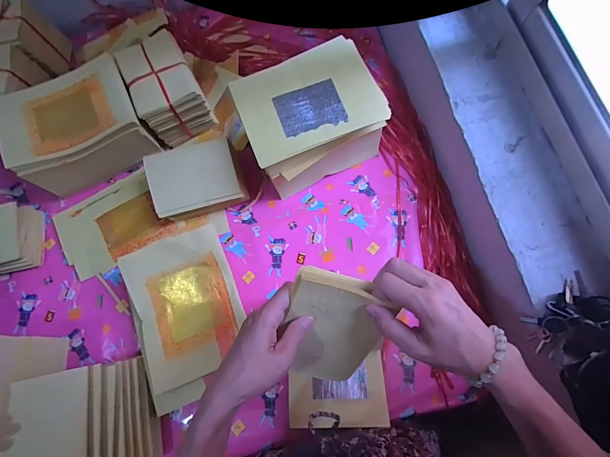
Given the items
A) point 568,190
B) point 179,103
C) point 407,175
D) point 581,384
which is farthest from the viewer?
point 407,175

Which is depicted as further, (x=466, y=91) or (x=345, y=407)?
(x=466, y=91)

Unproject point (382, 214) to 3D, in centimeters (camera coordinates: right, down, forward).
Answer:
(15.8, -2.9, 64.4)

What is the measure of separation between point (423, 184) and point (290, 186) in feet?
0.877

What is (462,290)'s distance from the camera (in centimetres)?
57.2

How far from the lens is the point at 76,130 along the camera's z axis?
577mm

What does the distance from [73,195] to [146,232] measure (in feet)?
0.630

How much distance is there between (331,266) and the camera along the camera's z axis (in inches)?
24.70

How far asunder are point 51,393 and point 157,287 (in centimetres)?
20.1

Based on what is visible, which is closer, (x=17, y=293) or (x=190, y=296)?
(x=190, y=296)

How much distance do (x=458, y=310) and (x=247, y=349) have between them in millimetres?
197

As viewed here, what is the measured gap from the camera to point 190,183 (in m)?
0.587

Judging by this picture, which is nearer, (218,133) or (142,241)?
(142,241)

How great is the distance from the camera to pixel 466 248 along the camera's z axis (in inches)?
23.82

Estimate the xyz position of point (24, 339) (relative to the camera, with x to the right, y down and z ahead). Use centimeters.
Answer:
(-44.5, 17.6, 50.2)

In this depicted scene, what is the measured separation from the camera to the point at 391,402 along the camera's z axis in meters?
0.545

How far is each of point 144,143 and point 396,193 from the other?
517 mm

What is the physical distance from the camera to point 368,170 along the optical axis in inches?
26.46

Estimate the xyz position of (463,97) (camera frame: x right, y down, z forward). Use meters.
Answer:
(0.277, -0.230, 0.556)

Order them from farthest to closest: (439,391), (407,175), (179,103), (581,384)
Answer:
(407,175), (179,103), (439,391), (581,384)

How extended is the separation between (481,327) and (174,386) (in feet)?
1.426

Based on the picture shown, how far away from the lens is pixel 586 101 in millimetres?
436

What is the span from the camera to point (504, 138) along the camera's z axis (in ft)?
1.742
